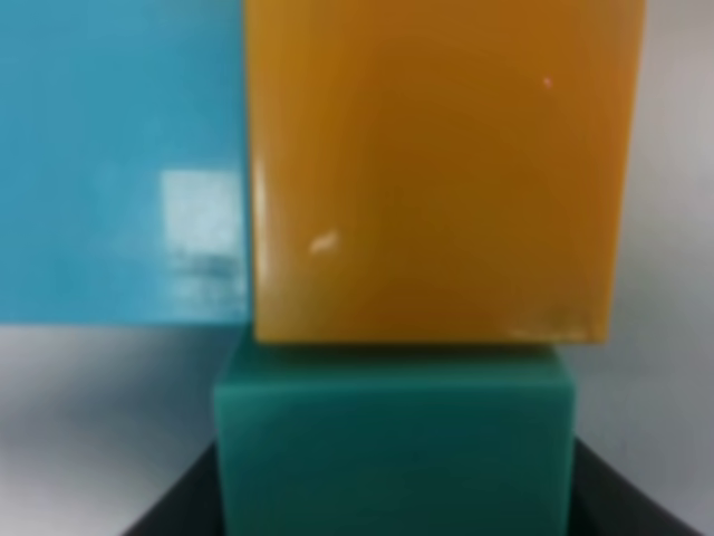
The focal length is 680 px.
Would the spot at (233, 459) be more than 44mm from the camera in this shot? yes
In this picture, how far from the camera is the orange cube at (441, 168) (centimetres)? approximately 7.0cm
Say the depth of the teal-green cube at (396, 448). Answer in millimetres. approximately 76mm
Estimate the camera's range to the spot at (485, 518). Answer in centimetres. approximately 7.9cm
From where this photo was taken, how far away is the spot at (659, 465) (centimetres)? approximately 9.7cm
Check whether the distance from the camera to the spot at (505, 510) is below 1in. no
